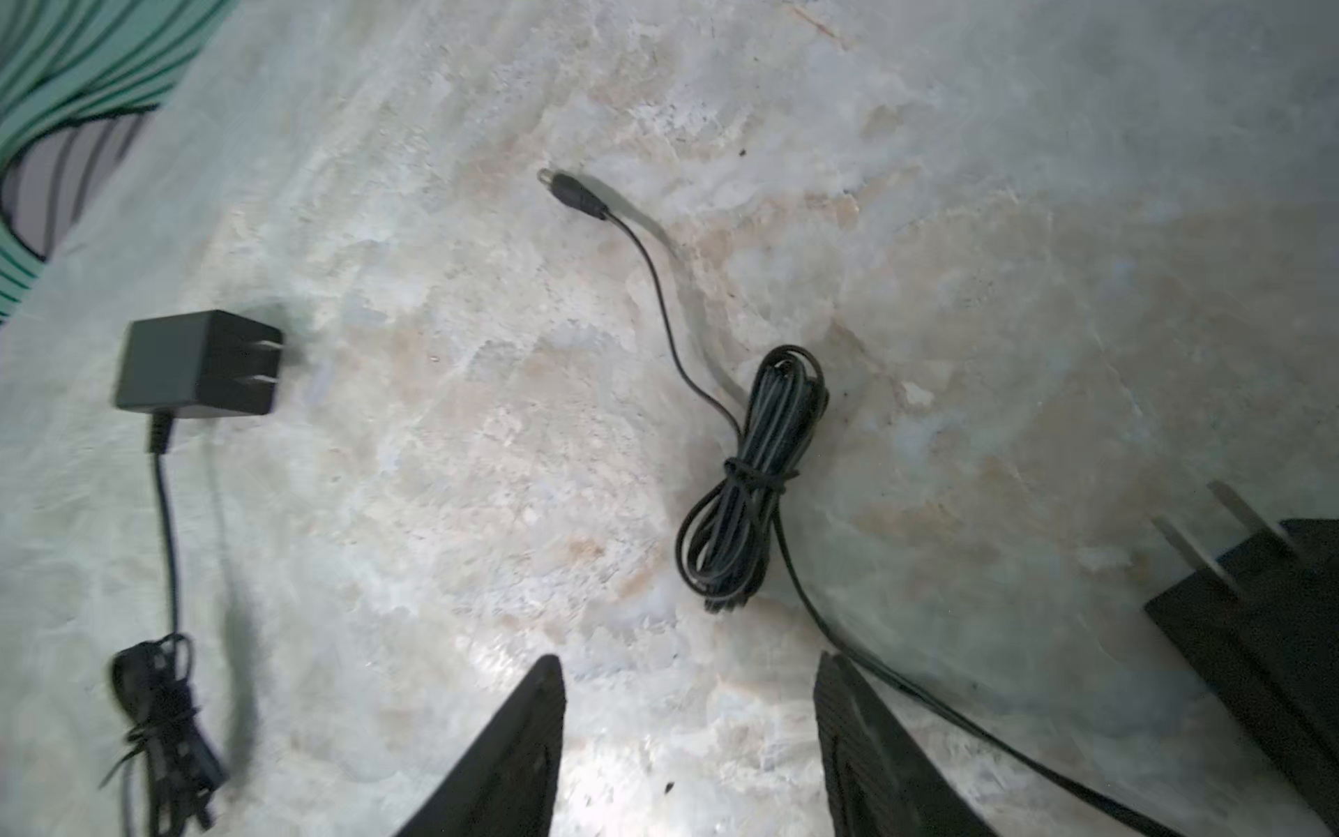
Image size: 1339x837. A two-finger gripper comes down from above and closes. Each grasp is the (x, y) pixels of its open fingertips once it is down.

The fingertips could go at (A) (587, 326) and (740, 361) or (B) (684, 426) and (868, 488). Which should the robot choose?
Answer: B

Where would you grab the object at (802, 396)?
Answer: [[686, 449], [827, 516]]

